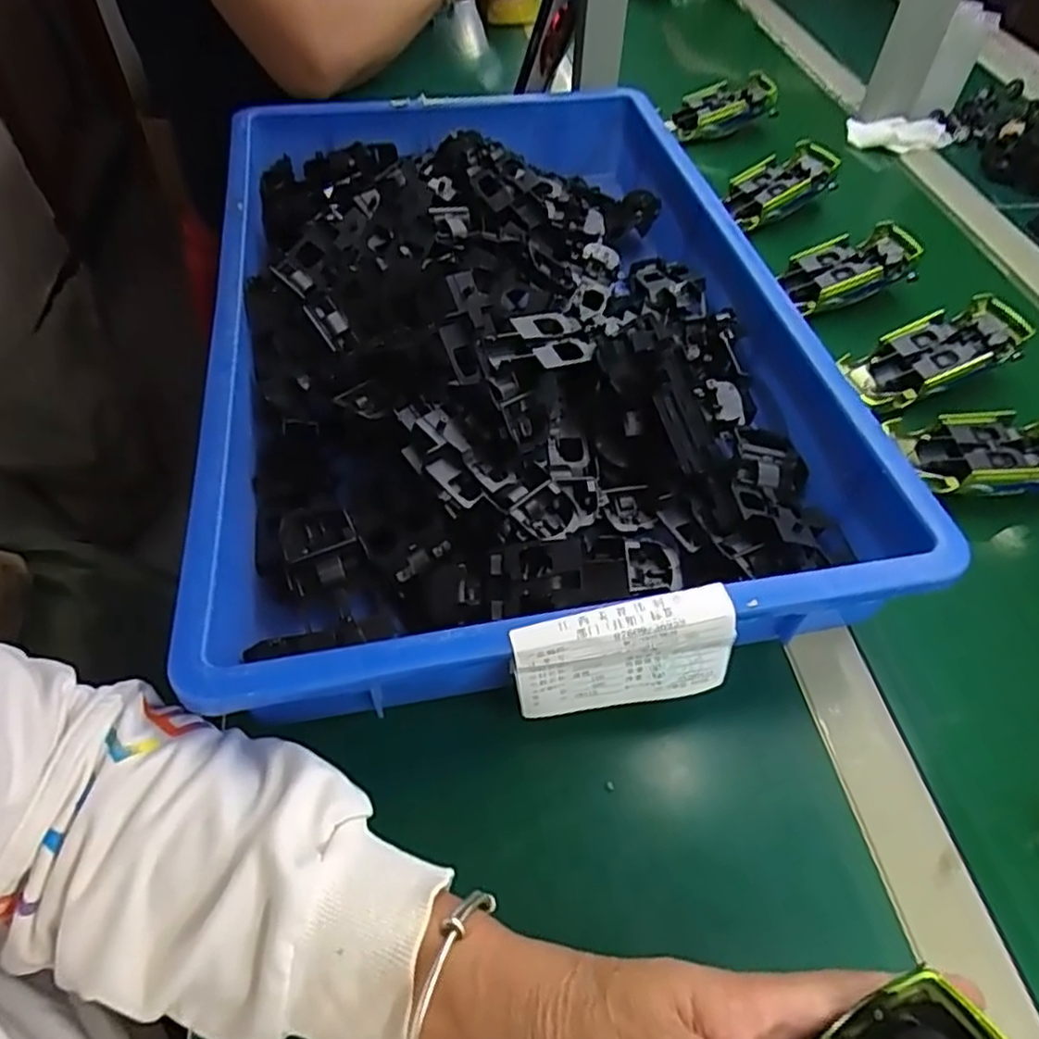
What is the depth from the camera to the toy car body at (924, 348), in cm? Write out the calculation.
Edge pixels: (854, 388), (1020, 314)
Physical span across the line of sight ≈ 13.6 cm
Apparent span = √((1020 - 854)² + (388 - 314)²) = 182 px
Focal length ≈ 700 px
Distance from the camera = focal length · physical span / apparent span = 700 · 13.6 / 182 = 52.3 cm
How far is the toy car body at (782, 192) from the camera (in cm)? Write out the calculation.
Edge pixels: (730, 215), (837, 155)
Physical span across the line of sight ≈ 12.1 cm
Apparent span = √((837 - 730)² + (215 - 155)²) = 123 px
Distance from the camera = focal length · physical span / apparent span = 700 · 12.1 / 123 = 68.9 cm
